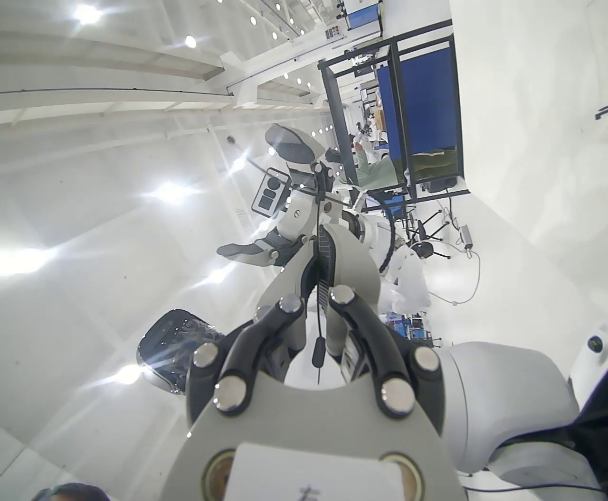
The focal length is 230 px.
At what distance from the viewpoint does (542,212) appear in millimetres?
331

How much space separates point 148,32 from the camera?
3411 millimetres

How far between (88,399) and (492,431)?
4.441m

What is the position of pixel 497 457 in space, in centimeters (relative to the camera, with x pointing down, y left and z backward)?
(36.6, -31.4, -34.3)

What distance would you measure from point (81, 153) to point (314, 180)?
450.2cm

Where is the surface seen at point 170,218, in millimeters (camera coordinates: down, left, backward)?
(-387, 2439, -3908)

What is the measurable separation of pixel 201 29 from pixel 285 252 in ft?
20.797

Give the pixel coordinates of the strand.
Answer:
[318,351]

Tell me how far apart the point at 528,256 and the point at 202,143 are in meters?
5.250

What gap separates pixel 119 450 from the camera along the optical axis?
2866mm

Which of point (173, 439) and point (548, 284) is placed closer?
point (548, 284)

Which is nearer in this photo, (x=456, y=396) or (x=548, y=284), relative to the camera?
(x=456, y=396)

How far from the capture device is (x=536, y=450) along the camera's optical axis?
31.8 centimetres

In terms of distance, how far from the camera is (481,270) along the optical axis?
96.08 inches

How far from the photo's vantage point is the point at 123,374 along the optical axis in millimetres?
3101

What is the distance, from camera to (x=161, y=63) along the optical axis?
151.80 inches

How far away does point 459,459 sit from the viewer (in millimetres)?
353

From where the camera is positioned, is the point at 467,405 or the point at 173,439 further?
the point at 173,439
